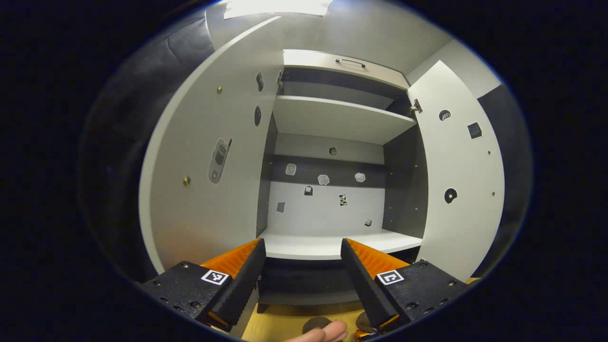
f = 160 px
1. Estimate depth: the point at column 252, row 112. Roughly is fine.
about 206 mm
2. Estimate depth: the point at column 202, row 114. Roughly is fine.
about 90 mm
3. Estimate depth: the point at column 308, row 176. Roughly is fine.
about 570 mm
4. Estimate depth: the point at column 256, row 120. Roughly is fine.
about 231 mm
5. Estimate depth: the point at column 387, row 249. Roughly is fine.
about 286 mm
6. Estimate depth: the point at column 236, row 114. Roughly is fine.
about 152 mm
